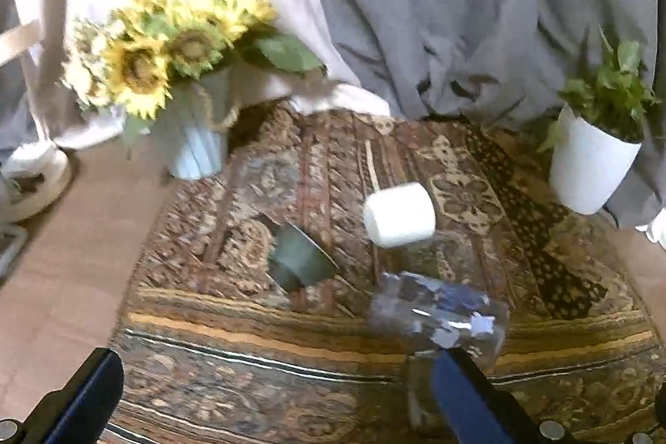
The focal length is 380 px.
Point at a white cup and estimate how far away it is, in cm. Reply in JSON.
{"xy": [399, 216], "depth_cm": 38.9}
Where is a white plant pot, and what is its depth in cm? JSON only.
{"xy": [590, 163], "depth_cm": 38.2}
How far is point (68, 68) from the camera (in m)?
0.36
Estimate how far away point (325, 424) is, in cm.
28.7
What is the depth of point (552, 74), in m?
0.46
